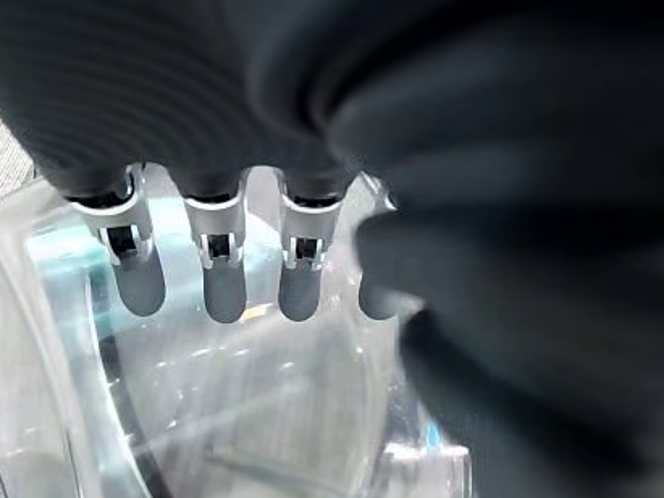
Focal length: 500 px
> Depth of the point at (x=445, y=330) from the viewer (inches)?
3.2 in from the camera.
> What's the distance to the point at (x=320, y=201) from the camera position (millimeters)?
About 144 mm.
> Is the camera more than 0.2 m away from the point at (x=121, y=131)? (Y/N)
N.
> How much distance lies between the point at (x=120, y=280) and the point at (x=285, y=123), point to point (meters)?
Looks like 0.129 m.
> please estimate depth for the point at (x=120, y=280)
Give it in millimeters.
Roughly 183 mm.
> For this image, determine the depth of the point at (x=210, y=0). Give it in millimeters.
Around 61 mm.
